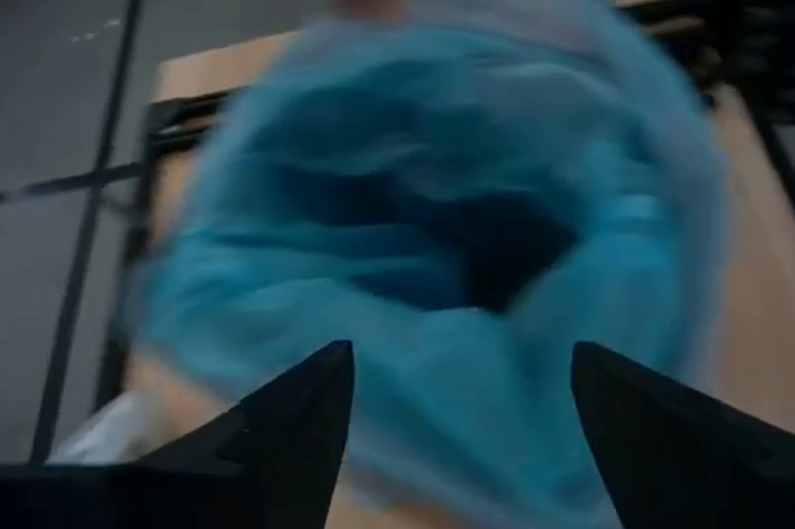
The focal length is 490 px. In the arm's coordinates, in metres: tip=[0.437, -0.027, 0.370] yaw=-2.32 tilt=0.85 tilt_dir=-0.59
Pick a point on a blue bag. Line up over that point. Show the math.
Blue bag: pixel (430, 138)
Where the gripper would land: (516, 490)
Error right in the picture ~ -0.025 m
Error up in the picture ~ 0.158 m
Picture right, in the arm's axes = (cos(yaw), sin(yaw)) = (cos(-2.32), sin(-2.32)) = (-0.681, -0.732)
Picture up, in the arm's axes = (-sin(yaw), cos(yaw)) = (0.732, -0.681)
Move = error right * picture right + error up * picture up = -0.025 * (-0.681, -0.732) + 0.158 * (0.732, -0.681) = (0.133, -0.089) m
Target = tip + move = (0.437, -0.027) + (0.133, -0.089) = (0.570, -0.116) m
Distance to move = sqrt(0.133**2 + (-0.089)**2) = 0.160 m
Lined up before moving (within 0.02 m)? 0.160 >= 0.02, so no
